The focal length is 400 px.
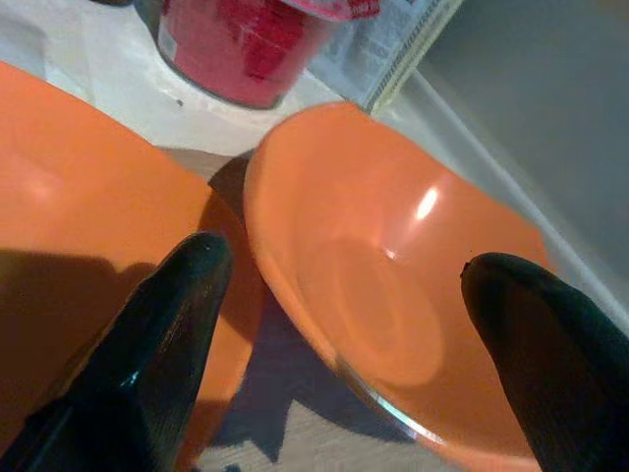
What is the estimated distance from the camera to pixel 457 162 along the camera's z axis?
0.423 meters

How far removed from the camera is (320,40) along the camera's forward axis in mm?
274

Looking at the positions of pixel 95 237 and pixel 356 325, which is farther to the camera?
pixel 356 325

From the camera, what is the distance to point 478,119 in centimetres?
42.2

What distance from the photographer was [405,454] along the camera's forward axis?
169 mm

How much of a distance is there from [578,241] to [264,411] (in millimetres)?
321

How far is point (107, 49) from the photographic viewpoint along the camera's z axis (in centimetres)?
26.3

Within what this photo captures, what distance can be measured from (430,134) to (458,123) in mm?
31

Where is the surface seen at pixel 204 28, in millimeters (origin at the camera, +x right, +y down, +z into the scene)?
(-71, -130, 249)

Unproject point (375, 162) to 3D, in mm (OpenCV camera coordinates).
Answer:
(34, -42, 235)

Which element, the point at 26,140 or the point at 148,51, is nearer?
the point at 26,140

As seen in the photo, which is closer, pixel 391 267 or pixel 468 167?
pixel 391 267

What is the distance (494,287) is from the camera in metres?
0.090

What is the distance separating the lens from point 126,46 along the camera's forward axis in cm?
27.6

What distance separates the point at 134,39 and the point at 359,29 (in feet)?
0.627

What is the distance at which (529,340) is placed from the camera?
79mm

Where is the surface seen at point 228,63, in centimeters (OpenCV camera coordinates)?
(-5.9, -11.4, 26.4)

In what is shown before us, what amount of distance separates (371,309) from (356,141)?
9.3 centimetres

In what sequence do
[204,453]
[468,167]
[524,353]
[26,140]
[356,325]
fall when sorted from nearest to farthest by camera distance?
[524,353]
[204,453]
[26,140]
[356,325]
[468,167]

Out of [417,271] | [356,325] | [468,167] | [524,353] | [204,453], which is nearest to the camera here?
[524,353]

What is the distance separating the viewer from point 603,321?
0.070m

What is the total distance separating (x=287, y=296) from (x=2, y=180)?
0.386 feet

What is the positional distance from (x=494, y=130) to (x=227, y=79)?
0.913ft
